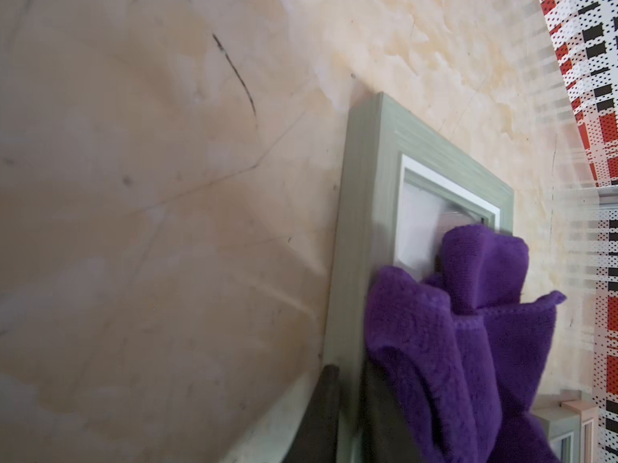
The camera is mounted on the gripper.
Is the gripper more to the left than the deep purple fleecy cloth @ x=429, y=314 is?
yes
